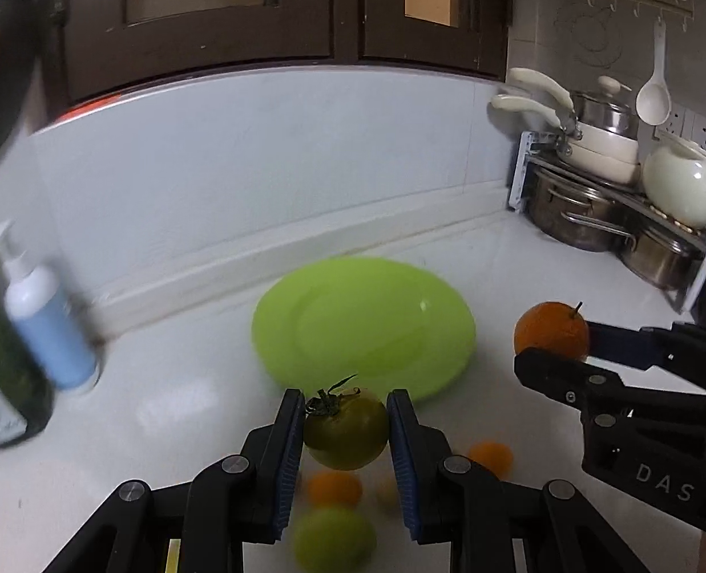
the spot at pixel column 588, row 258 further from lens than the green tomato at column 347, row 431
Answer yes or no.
yes
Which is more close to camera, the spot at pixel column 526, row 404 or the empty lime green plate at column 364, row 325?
spot at pixel column 526, row 404
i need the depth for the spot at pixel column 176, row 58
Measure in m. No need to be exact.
0.30
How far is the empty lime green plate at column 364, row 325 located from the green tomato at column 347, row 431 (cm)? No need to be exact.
26
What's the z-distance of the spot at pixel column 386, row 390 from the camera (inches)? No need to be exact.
11
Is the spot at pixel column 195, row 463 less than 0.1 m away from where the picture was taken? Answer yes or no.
no
